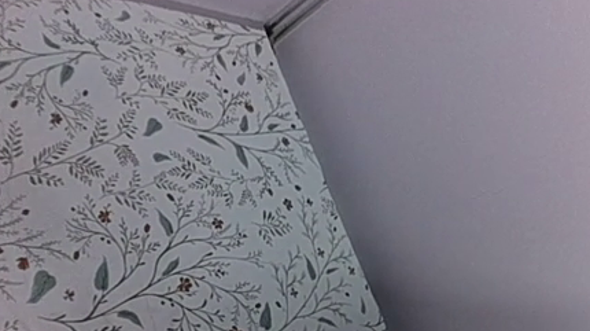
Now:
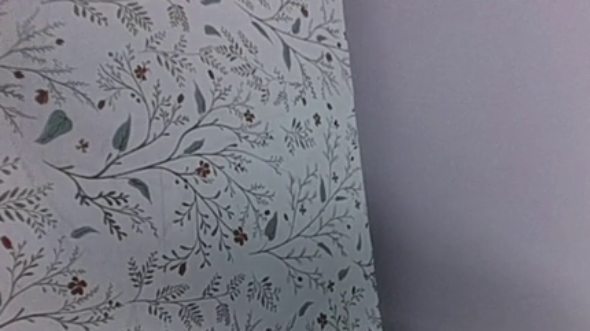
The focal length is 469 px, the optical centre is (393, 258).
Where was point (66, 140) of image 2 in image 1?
[54, 294]
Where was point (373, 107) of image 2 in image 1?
[345, 173]
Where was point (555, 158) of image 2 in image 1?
[524, 170]
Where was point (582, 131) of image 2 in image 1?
[542, 135]
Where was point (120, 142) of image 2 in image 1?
[101, 282]
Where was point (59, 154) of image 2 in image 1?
[51, 307]
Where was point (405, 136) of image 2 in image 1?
[381, 192]
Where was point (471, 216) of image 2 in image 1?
[463, 250]
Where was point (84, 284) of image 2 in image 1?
out of view
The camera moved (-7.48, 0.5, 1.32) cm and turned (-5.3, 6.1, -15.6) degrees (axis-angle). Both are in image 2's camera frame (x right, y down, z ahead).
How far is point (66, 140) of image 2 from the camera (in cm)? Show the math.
In image 1: (54, 294)
Lens distortion: too large to triangulate
Depth: about 27.2 cm
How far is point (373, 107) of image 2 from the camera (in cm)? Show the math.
In image 1: (345, 173)
Lens distortion: small
Corrected for the turn = (345, 173) rotated by (5.3, -6.1, 15.6) degrees = (324, 109)
Shift in x = 324 - 373 = -49 px
Pixels from centre = 324 - 393 = -69 px
Depth = (focal length * move right - pixels from centre * move ahead) / shift = (469 * (-7.48) - (-69) * 1.32) / (-49) = (-3508.12 - (-91.08)) / (-49) = -3417.04 / (-49) = 69.7 cm
